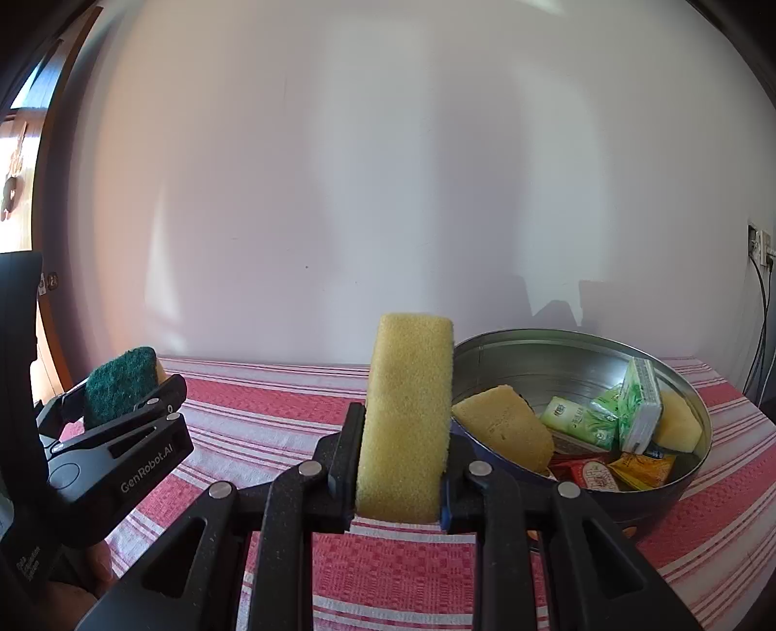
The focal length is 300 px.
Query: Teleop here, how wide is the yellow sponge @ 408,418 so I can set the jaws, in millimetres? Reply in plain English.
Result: A gripper closing on the yellow sponge @ 408,418 needs an opening of about 25 mm.
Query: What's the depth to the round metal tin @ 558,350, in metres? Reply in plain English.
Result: Measured from the camera, the round metal tin @ 558,350 is 0.28 m away.
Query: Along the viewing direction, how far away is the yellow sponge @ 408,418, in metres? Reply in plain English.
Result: The yellow sponge @ 408,418 is at a depth of 0.08 m.
